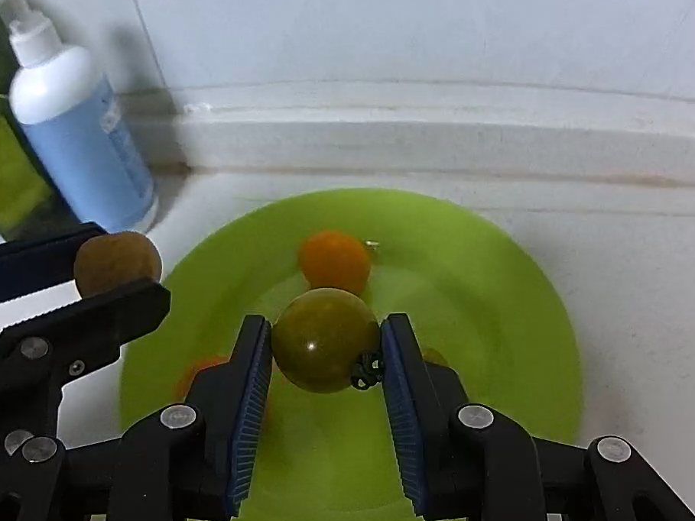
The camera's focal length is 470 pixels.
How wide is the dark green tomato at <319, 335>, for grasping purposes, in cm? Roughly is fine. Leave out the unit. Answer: 2
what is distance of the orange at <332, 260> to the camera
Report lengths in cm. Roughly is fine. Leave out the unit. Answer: 23
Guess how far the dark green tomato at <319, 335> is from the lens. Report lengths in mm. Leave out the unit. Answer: 112
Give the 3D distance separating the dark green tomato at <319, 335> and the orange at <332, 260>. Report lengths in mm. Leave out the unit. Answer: 121
